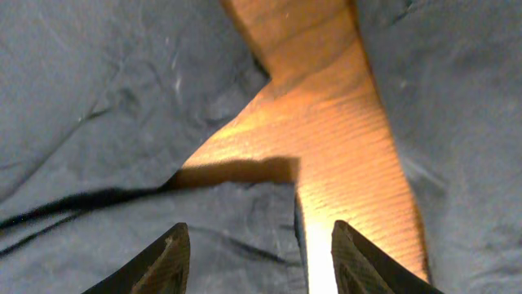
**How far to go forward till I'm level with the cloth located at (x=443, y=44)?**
3.8 inches.

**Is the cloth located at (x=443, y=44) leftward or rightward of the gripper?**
Right.

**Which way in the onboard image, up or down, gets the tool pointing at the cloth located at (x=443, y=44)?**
Up.

